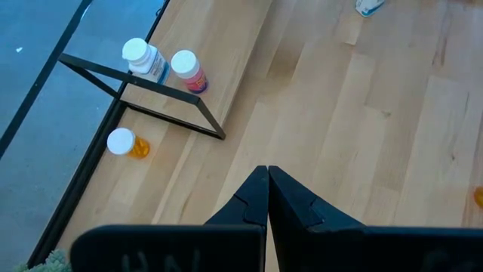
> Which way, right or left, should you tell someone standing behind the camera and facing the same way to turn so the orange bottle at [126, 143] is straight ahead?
left
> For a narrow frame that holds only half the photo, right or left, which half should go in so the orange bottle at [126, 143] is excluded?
right
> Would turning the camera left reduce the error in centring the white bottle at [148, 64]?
yes
